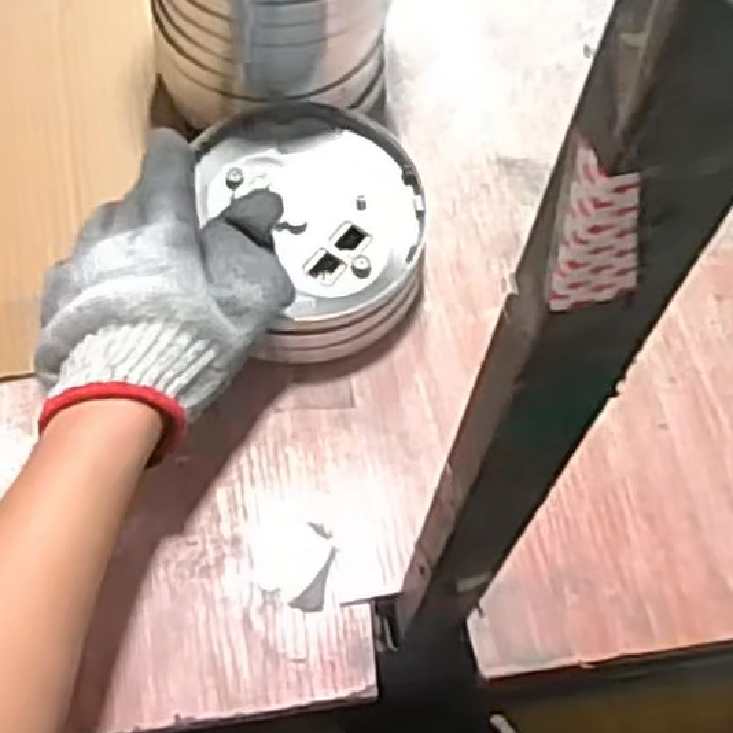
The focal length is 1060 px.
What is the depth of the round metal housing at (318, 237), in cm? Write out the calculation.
Edge pixels: (308, 102), (308, 364)
Real span ≈ 14.3 cm
Span in pixels = 364 − 102 = 262 px
Depth = focal length × real span ÷ span in pixels = 1060 × 14.3 ÷ 262 = 57.9 cm
